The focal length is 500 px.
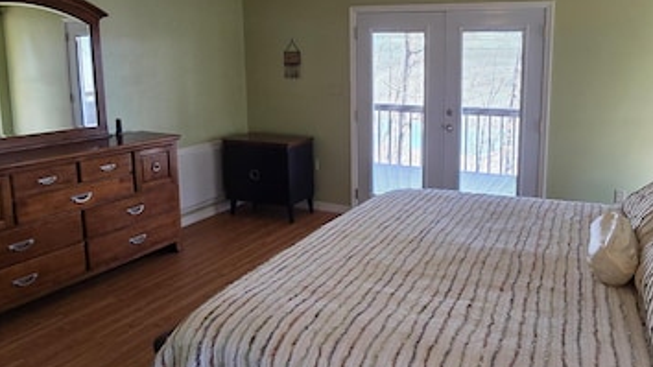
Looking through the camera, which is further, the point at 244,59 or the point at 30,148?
the point at 244,59

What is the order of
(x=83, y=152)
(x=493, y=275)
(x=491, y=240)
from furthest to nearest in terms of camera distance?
(x=83, y=152) > (x=491, y=240) > (x=493, y=275)

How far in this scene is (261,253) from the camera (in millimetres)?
4150

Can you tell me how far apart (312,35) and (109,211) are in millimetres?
2290

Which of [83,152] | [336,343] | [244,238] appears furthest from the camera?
[244,238]

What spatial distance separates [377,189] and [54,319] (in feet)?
8.60

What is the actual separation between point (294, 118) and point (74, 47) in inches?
75.8

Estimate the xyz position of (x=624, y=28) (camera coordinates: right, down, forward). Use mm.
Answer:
(2255, -1169, 3355)

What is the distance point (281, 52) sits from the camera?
5005 millimetres

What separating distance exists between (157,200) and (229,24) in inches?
77.7

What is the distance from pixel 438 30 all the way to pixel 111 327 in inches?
124

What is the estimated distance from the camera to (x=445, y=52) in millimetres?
4143

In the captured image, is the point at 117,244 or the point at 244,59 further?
the point at 244,59

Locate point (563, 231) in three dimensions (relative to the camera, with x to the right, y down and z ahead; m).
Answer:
(1.10, 0.23, 2.18)

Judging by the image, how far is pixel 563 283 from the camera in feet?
5.57

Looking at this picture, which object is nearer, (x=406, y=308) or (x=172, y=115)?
(x=406, y=308)

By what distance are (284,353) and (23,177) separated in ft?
7.90

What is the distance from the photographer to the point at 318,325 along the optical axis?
5.05 feet

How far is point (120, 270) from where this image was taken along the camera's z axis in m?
3.99

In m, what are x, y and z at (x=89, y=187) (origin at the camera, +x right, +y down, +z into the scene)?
(-1.47, 0.00, 3.58)

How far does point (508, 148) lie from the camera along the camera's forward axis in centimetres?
409

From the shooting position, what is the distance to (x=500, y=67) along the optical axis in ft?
12.9

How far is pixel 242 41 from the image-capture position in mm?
5193
